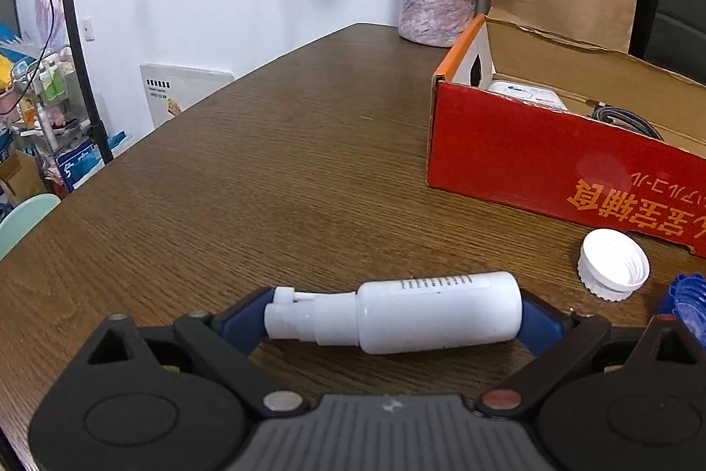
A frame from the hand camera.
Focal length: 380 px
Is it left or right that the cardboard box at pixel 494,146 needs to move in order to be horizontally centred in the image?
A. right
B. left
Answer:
B.
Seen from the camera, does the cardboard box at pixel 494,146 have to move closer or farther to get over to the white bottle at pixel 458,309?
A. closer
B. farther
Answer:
A.
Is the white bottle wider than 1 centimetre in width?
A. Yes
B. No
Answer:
A.
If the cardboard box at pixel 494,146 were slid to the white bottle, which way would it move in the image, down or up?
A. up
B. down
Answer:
B.
